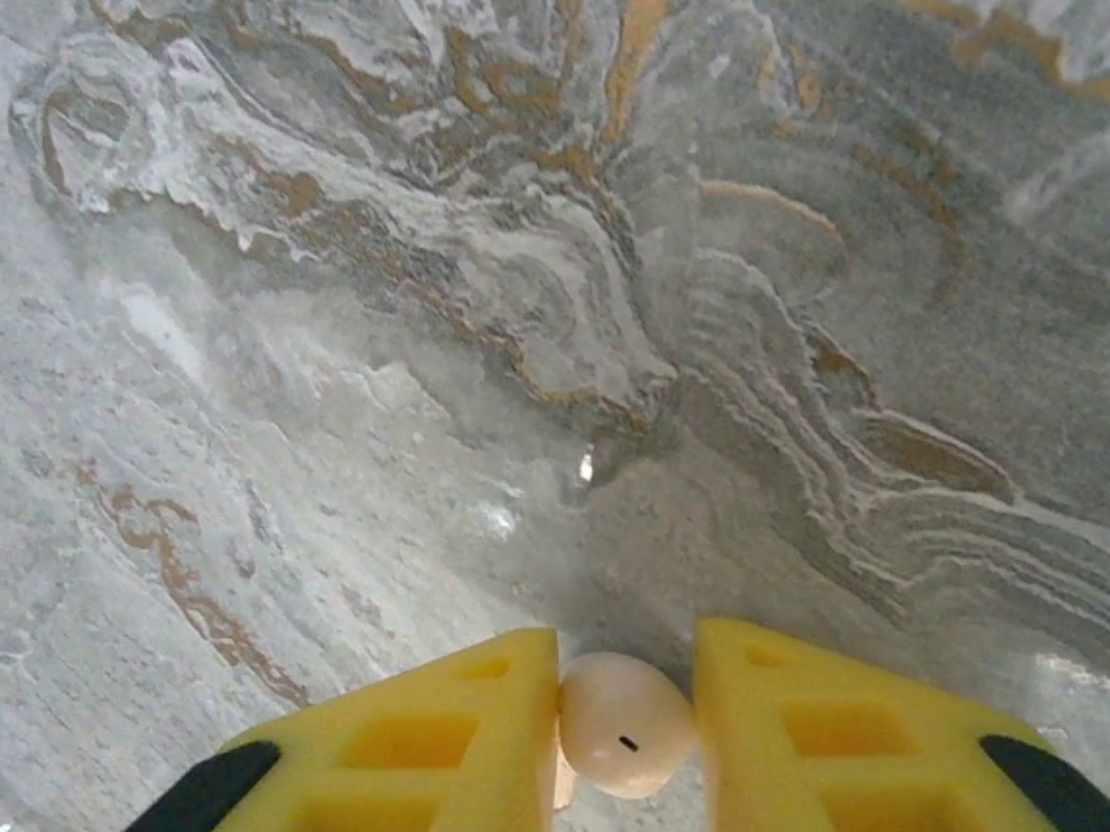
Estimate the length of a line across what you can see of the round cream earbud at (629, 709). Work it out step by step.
Actual size ≈ 1.7 cm
Edges: (625, 798), (632, 659)
Size in pixels = √((632 - 625)² + (798 - 659)²) = 139 px
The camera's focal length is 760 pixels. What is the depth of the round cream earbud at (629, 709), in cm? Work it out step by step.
Depth = focal length · actual size / size in pixels = 760 · 1.7 / 139 = 9.3 cm
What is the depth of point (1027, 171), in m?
0.066
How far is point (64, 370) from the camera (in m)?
0.124
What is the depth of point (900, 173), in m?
0.070
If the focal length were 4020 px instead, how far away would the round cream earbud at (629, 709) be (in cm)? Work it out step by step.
Depth = focal length · actual size / size in pixels = 4020 · 1.7 / 139 = 49.2 cm
